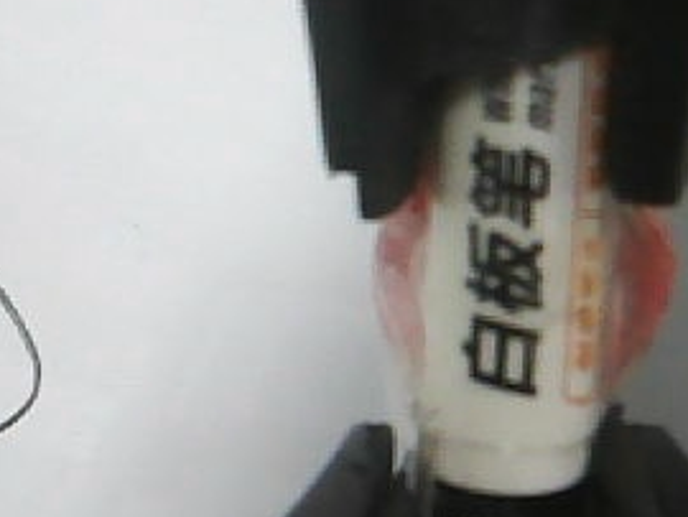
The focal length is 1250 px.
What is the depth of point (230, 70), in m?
0.394
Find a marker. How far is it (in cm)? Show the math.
Pixel: (523, 210)
Edge pixels: (424, 466), (581, 480)
Apparent size = √((581 − 424)² + (480 − 466)²) = 158 px
Physical size ≈ 1.3 cm
Distance = focal length × physical size ÷ apparent size = 1250 × 1.3 ÷ 158 = 10.3 cm
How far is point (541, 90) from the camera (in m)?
0.092
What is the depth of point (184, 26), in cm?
38.4
